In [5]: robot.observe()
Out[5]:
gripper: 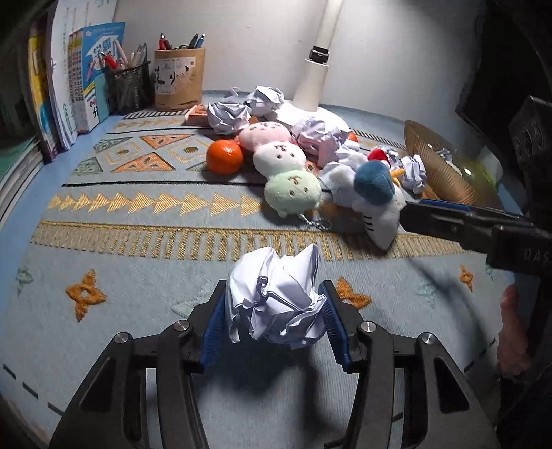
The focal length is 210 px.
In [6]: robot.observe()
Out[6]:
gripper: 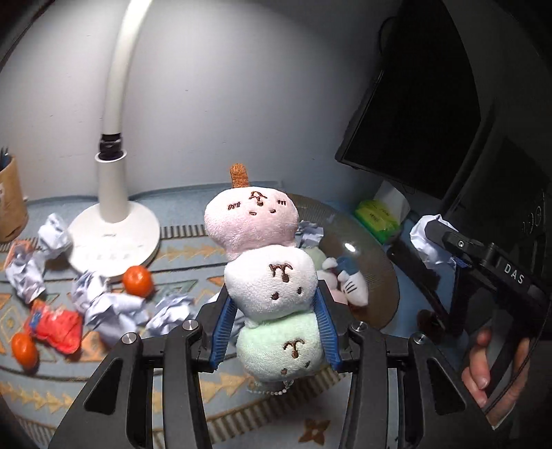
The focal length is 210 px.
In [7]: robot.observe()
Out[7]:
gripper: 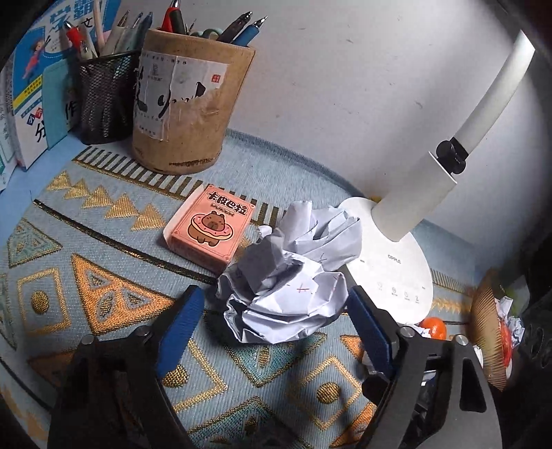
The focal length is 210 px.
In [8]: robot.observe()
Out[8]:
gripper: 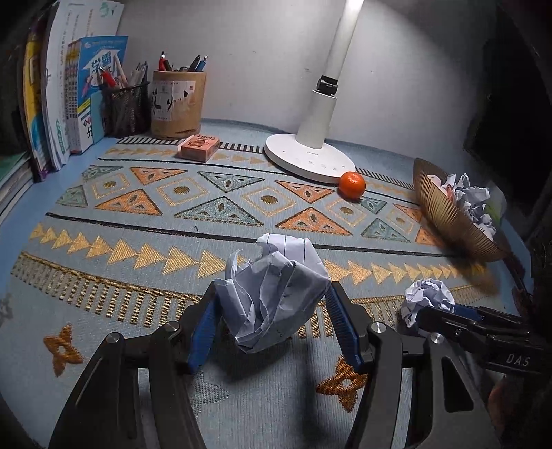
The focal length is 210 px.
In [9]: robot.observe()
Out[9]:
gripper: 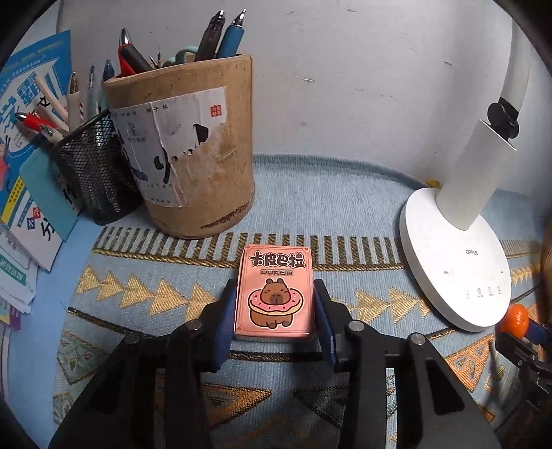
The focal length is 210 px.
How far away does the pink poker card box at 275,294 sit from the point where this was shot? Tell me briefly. Looks like 10.6 cm.
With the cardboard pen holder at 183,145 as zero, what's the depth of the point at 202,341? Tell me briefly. Close to -2.7 cm.
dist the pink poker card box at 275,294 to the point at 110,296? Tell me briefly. Best guess: 12.3 cm.
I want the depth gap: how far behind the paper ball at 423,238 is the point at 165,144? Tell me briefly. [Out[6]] Looks like 13.8 cm.
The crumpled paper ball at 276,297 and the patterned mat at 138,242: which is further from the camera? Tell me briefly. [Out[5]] Farther: the patterned mat
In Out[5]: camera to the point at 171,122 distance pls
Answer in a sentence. It's about 27.9 cm away.
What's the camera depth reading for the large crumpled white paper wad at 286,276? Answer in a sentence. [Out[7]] That's 9.3 cm.
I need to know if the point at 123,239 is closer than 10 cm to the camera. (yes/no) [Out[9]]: no
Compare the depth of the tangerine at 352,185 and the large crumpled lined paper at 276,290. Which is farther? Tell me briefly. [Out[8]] The tangerine, by depth.
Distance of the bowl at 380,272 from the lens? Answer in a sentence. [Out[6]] Its depth is about 32.1 cm.
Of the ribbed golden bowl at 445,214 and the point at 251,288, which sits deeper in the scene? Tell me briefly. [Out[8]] The ribbed golden bowl at 445,214, by depth.
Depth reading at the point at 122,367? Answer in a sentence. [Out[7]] The point at 122,367 sits about 5.0 cm away.
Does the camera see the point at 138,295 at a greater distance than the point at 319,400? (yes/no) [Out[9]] yes
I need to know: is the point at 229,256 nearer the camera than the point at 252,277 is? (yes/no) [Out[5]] no
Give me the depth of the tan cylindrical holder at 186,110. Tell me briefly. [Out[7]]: Around 12.6 cm.
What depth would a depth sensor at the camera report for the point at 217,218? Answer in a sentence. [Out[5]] The depth is 17.4 cm.
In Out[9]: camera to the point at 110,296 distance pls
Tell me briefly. 11.7 cm from the camera.
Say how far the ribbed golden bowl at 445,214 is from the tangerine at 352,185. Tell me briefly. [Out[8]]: Just about 14.8 cm.
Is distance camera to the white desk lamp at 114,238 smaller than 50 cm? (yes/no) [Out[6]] yes
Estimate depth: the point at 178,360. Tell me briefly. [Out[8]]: Looks like 5.9 cm.
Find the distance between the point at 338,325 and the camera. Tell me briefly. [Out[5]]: Roughly 7.7 cm from the viewpoint.
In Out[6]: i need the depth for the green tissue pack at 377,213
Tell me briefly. About 54.5 cm from the camera.
